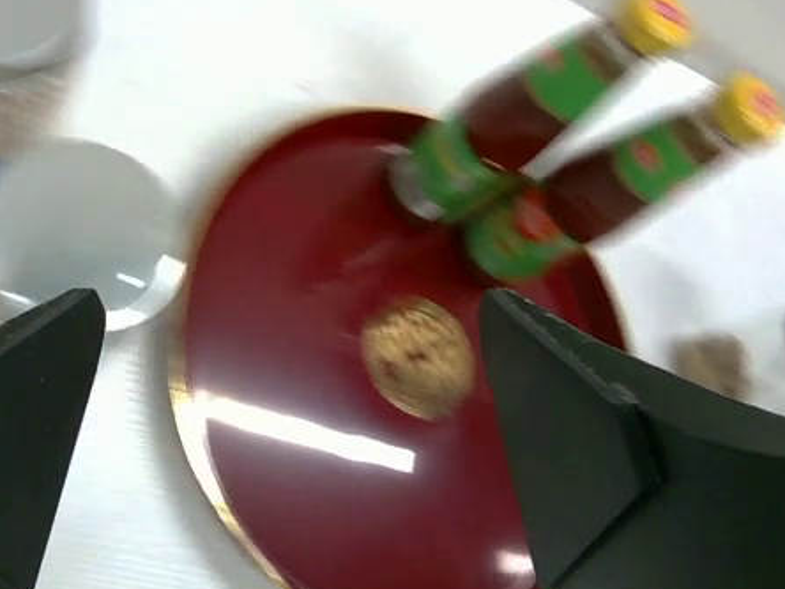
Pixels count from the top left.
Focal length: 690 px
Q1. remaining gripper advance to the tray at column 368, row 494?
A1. 3.8 centimetres

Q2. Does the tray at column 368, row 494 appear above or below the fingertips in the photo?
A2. Below

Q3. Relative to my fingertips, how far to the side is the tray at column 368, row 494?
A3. Right by 3.5 centimetres

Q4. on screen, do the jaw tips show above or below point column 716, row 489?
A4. Above

